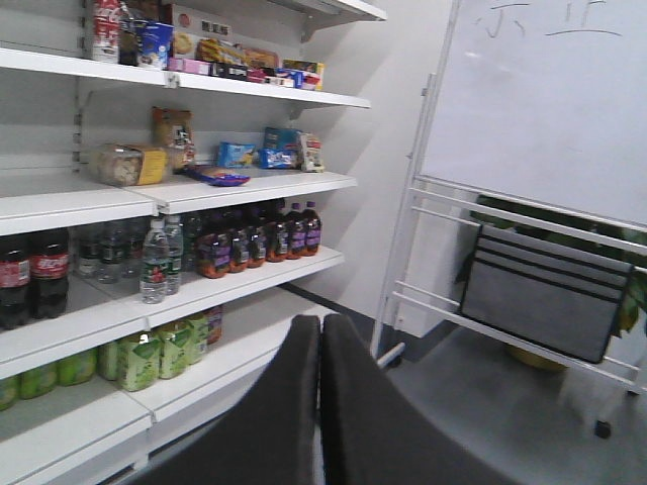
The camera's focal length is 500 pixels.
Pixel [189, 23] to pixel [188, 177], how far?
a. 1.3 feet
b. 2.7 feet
a. 1.3 feet
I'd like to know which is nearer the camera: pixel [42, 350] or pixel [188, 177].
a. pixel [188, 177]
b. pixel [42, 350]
b. pixel [42, 350]
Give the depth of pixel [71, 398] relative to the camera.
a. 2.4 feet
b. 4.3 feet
b. 4.3 feet
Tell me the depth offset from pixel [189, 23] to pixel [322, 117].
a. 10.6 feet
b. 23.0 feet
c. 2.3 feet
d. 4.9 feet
c. 2.3 feet
